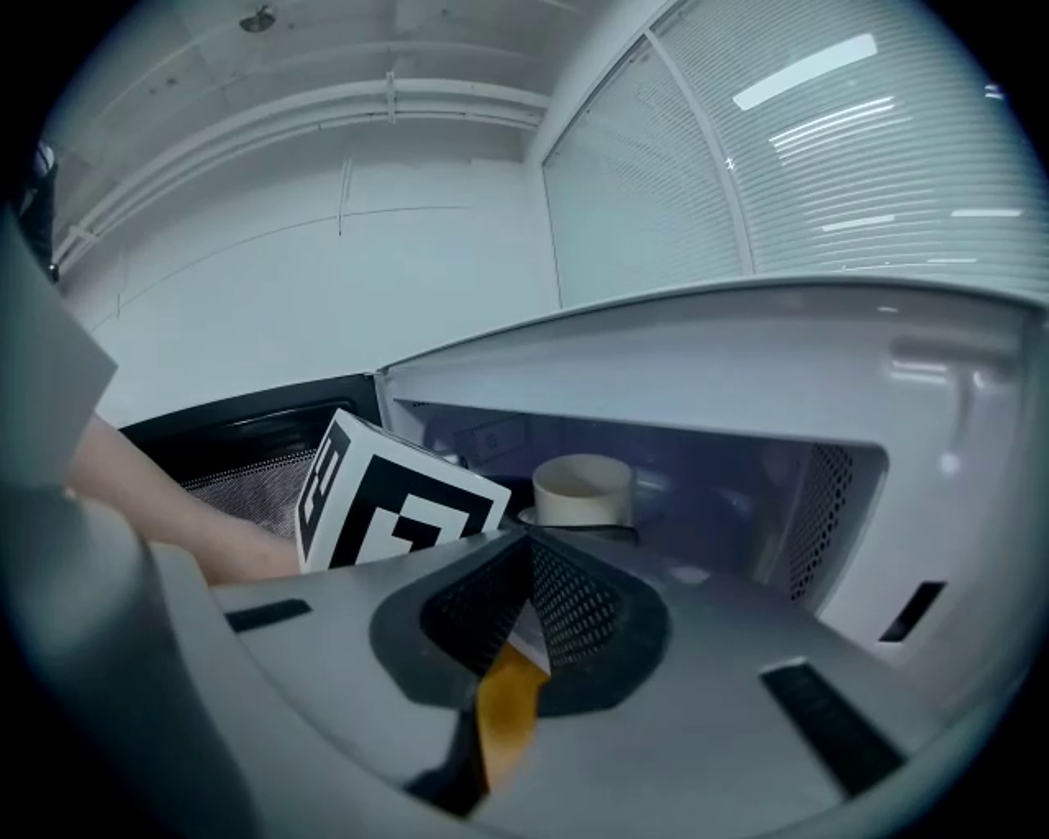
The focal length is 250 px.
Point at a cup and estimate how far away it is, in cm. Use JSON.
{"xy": [582, 487], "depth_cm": 22.2}
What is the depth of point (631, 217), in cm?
88.0
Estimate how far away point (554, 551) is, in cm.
8.3
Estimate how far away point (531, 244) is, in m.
1.732
